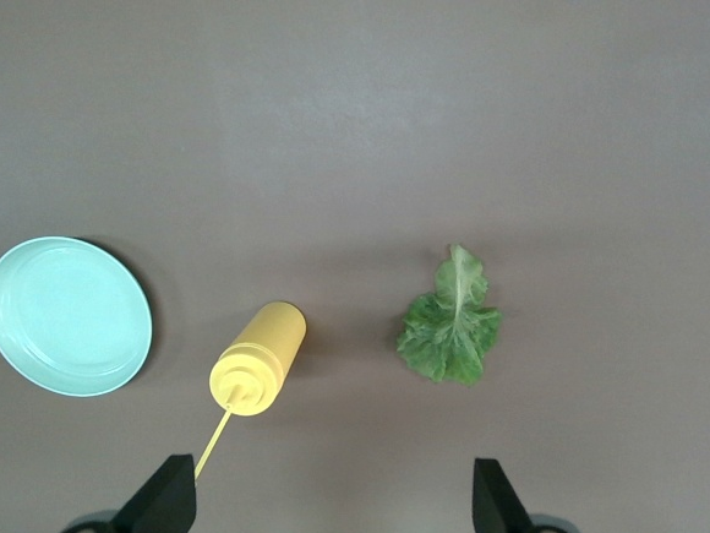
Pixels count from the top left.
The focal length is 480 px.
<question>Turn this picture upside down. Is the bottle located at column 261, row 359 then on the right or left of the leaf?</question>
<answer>Right.</answer>
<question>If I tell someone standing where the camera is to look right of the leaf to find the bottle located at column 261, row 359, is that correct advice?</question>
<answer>No.</answer>
